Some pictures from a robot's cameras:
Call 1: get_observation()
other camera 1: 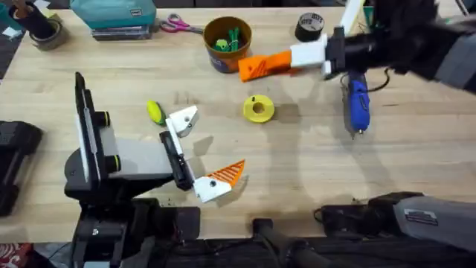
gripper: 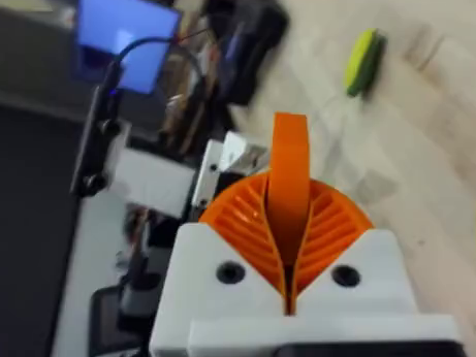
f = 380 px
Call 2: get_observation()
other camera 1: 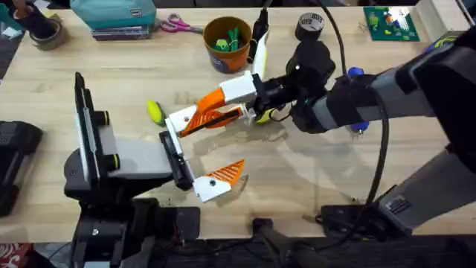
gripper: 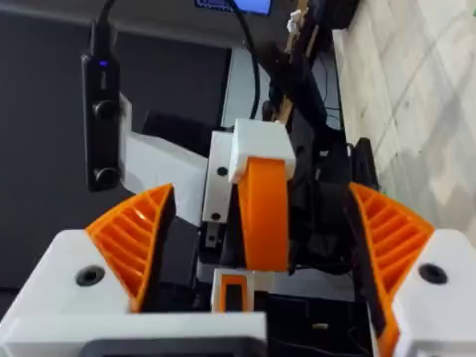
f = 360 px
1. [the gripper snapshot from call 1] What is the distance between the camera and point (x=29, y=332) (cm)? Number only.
218.0
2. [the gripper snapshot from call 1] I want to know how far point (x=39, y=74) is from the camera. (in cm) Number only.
316.9
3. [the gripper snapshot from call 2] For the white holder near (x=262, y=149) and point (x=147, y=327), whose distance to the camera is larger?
white holder near (x=262, y=149)
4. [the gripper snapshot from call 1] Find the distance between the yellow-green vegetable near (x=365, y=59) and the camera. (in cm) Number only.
46.9
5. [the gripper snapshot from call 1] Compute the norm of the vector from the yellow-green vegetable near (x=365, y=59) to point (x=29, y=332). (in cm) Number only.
235.5
